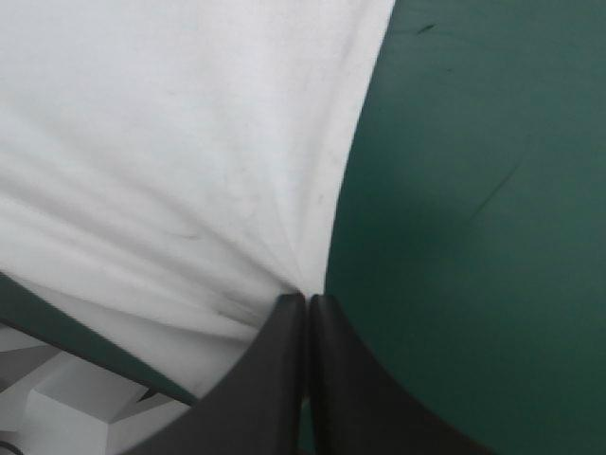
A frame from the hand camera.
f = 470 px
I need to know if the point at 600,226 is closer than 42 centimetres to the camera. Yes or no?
Yes

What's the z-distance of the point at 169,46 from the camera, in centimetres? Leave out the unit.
17

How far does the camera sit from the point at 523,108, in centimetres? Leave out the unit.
17

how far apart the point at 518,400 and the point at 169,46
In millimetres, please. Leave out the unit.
192

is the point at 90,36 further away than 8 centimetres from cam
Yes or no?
Yes

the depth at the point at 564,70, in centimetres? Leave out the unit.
16

